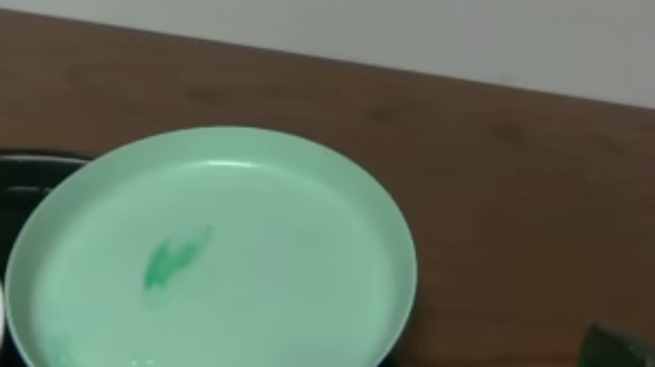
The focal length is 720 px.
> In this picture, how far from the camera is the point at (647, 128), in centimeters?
58.2cm
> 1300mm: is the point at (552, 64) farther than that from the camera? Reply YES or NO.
NO
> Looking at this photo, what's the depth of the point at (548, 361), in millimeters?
356mm
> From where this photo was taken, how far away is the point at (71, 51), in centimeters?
55.9cm
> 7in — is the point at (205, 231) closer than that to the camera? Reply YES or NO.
NO
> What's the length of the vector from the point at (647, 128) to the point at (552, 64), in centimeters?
8.2cm
